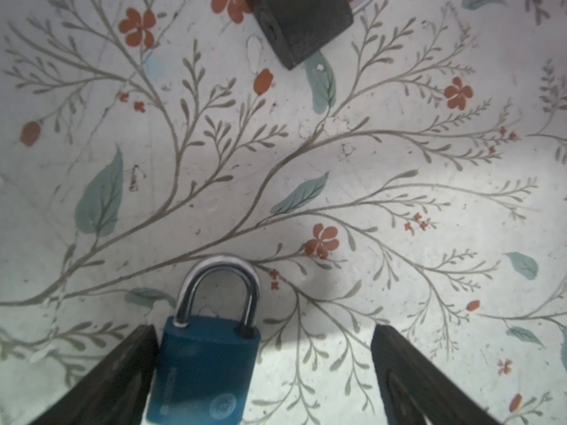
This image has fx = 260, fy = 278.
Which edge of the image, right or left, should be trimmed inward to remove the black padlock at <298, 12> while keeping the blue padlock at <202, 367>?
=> right
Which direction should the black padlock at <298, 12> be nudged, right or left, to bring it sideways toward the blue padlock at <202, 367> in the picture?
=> left
